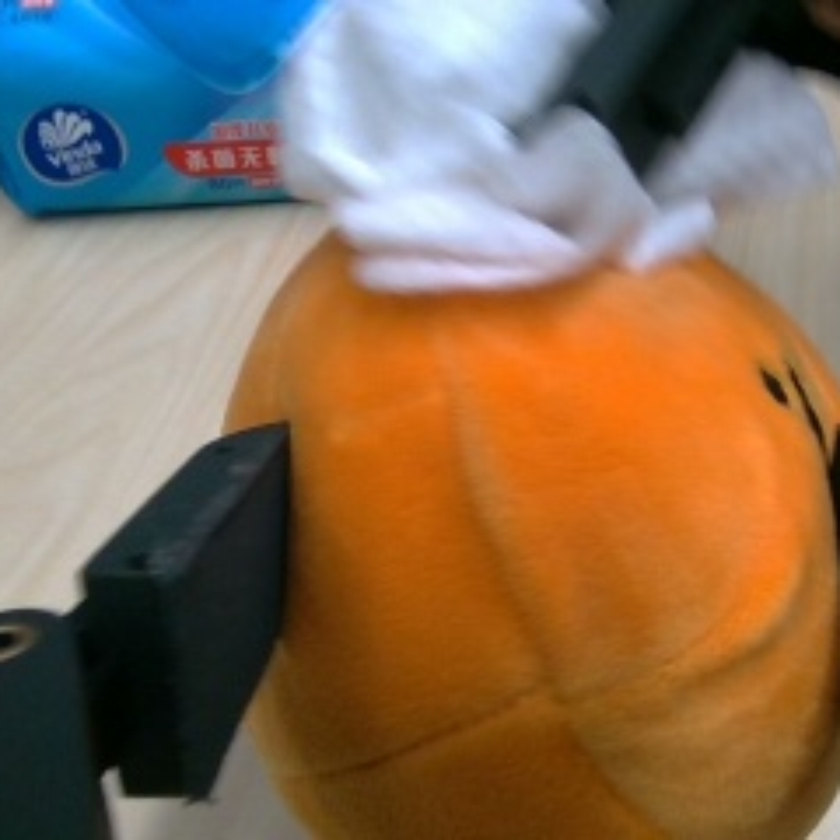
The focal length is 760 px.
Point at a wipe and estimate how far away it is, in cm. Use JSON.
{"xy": [481, 190], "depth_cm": 9.1}
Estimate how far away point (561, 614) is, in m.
0.07
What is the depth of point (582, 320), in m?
0.09
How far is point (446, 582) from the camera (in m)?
0.07
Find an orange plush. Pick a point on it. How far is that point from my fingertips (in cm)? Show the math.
Where the fingertips would meet: pixel (558, 470), depth ≈ 11.4 cm
Orange plush: pixel (561, 670), depth ≈ 6.8 cm
Ahead = object depth - fingertip depth = 6.8 - 11.4 = -4.6 cm
Right of the fingertips ≈ -0.3 cm
Down from the fingertips ≈ 1.5 cm
Distance = sqrt(ahead^2 + right^2 + down^2) = sqrt((-4.6)^2 + (-0.3)^2 + 1.5^2) = 4.8 cm
